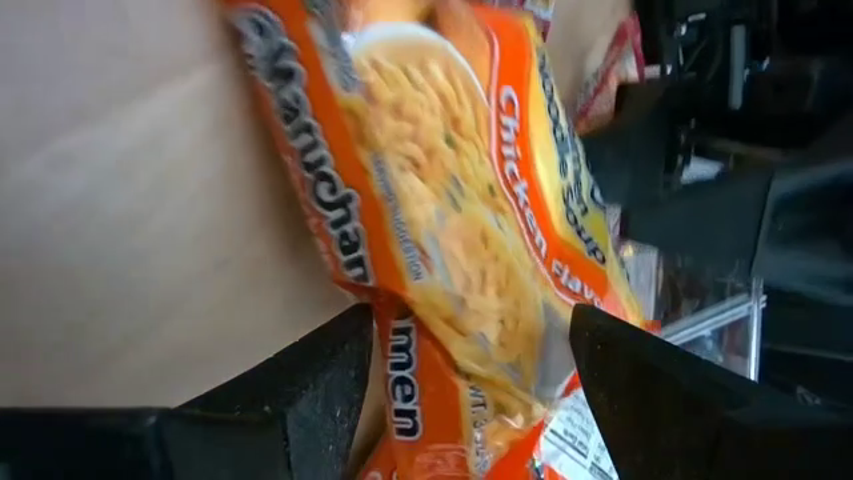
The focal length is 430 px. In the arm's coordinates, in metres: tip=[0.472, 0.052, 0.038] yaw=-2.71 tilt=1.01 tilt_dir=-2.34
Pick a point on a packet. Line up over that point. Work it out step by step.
Packet: at (431, 148)
Going straight down, the gripper lands at: (470, 319)
Gap right in the picture ≈ -0.009 m
Gap up in the picture ≈ 0.042 m
Picture right, in the arm's axes = (cos(yaw), sin(yaw)) = (cos(-2.71), sin(-2.71)) = (-0.908, -0.418)
Picture up, in the arm's axes = (-sin(yaw), cos(yaw)) = (0.418, -0.908)
Move = gap right × picture right + gap up × picture up = -0.009 × (-0.908, -0.418) + 0.042 × (0.418, -0.908) = (0.026, -0.034) m
Target = tip + move = (0.472, 0.052) + (0.026, -0.034) = (0.498, 0.018) m
Distance to move = √(0.026² + (-0.034)²) = 0.043 m
Lined up before the move (within 0.02 m)? 0.043 ≥ 0.02, so no
